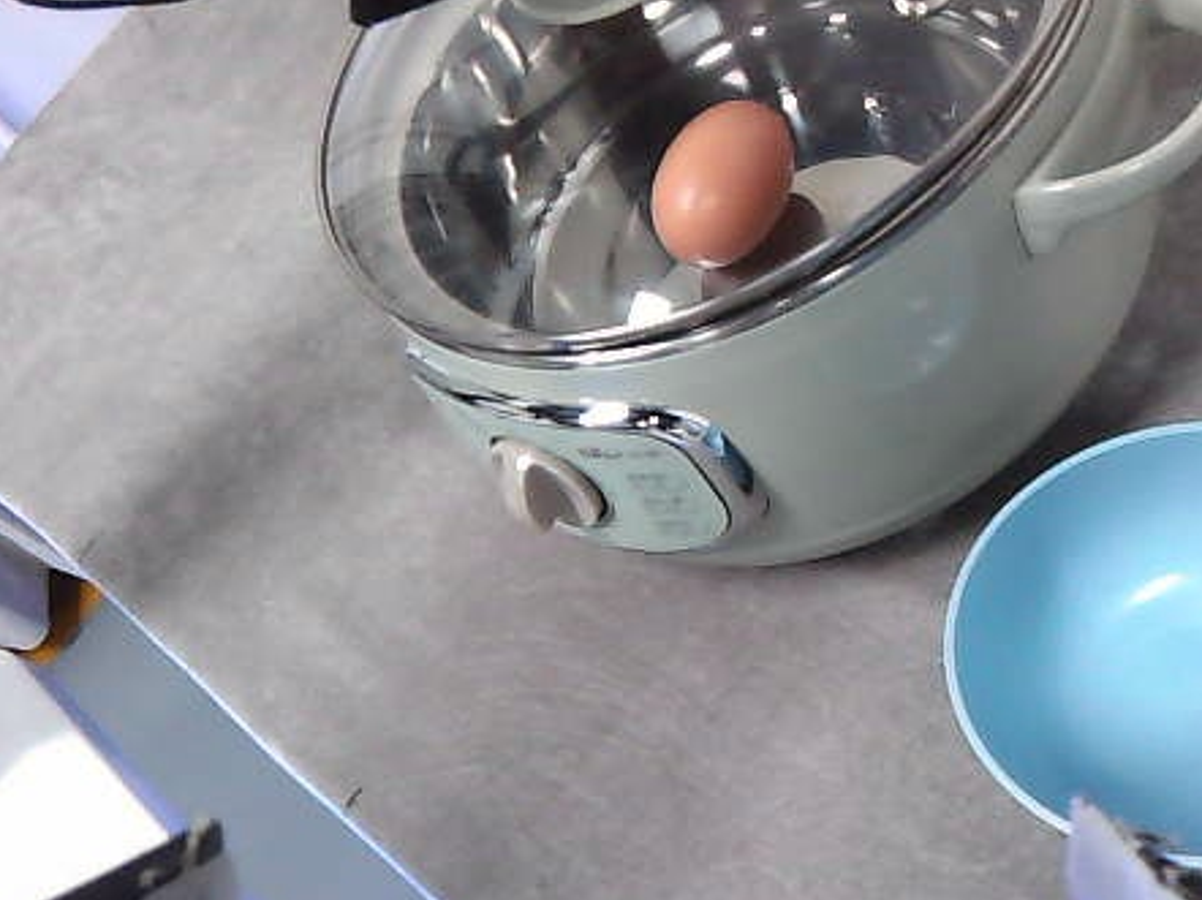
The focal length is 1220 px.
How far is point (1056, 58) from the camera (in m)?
0.293
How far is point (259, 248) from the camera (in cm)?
61.6
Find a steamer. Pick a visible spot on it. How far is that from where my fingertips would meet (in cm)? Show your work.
Where the fingertips would meet: pixel (665, 855), depth ~ 13.4 cm
Steamer: pixel (860, 376), depth ~ 32.0 cm
Ahead = object depth - fingertip depth = 32.0 - 13.4 = 18.6 cm
Right of the fingertips ~ 5.1 cm
Down from the fingertips ~ -8.9 cm
Straight-line distance = sqrt(ahead**2 + right**2 + down**2) = sqrt(18.6**2 + 5.1**2 + (-8.9)**2) = 21.2 cm
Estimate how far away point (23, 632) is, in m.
1.602
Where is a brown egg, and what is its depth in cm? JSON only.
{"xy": [724, 178], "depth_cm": 39.3}
